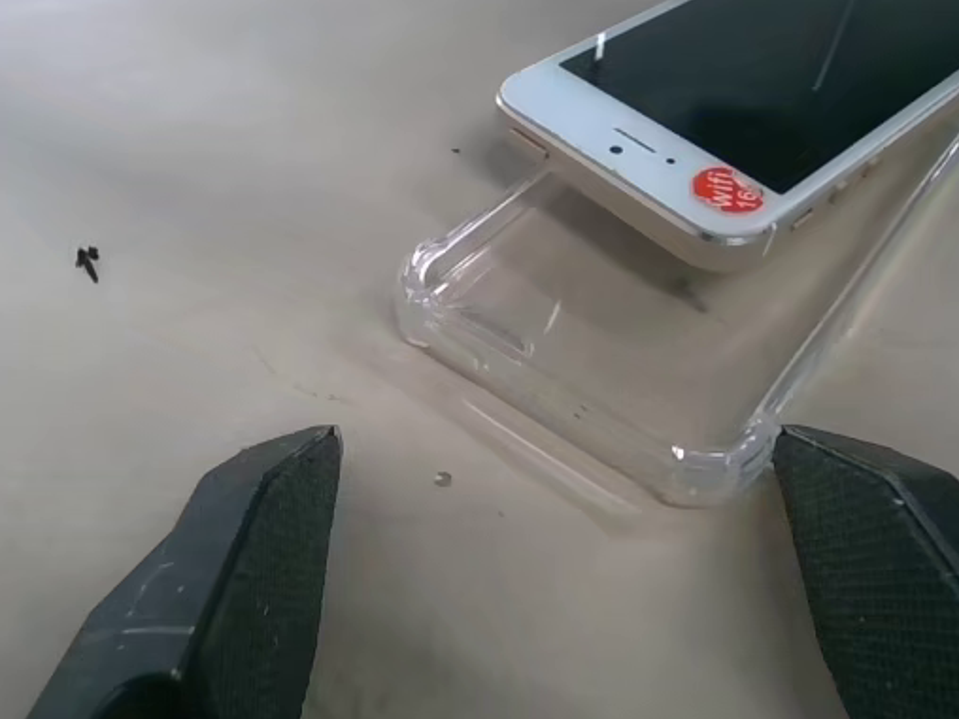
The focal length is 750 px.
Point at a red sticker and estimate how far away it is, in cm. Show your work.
Location: (720, 187)
Endpoints: (696, 175), (758, 206)
Size in the image = √((758 - 696)² + (206 - 175)²) = 69 px
Real size ≈ 1.1 cm
Distance = focal length × real size / size in the image = 750 × 1.1 / 69 = 12.0 cm
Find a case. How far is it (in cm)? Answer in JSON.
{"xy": [665, 367], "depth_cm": 11.4}
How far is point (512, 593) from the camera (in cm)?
9.4
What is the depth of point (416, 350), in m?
0.117
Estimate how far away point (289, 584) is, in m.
0.082
